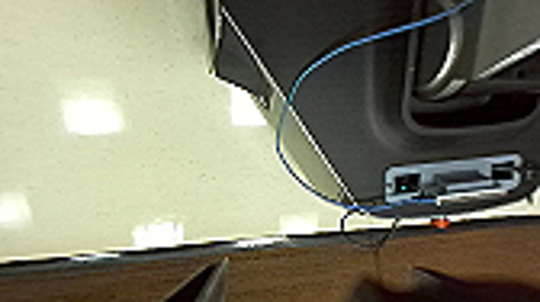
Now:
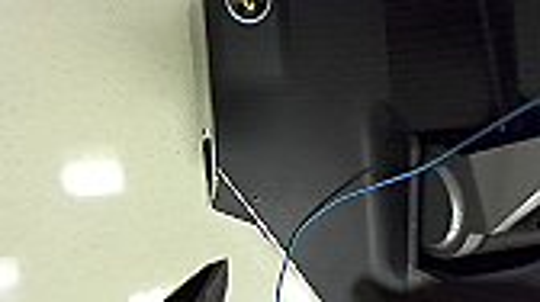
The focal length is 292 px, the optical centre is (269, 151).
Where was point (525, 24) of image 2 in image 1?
out of view
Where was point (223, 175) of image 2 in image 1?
[226, 13]
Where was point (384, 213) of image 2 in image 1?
[383, 61]
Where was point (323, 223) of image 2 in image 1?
[323, 70]
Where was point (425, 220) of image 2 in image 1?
[423, 59]
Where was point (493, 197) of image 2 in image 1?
[493, 22]
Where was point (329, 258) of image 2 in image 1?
[327, 106]
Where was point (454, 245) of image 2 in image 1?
[449, 78]
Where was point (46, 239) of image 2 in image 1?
[51, 120]
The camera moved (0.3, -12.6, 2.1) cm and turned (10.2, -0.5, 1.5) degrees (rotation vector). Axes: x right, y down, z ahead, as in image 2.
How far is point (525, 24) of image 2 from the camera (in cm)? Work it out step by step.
Same point in image 1: out of view, so can't triangulate
Estimated depth ≈ 40.4 cm
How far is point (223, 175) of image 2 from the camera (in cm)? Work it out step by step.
Same point in image 1: (226, 13)
Lens distortion: small
Without the rotation = (226, 13) rotated by (-10.2, 0.5, -1.5) degrees = (229, 73)
Shift in y = 73 - 175 = -102 px
Pixels from centre = 73 - 151 = -78 px
Depth = (focal length * move down - pixels from centre * move ahead) / shift = (292 * (-12.6) - (-78) * 2.1) / (-102) = (-3679.2 - (-163.8)) / (-102) = -3515.4 / (-102) = 34.5 cm
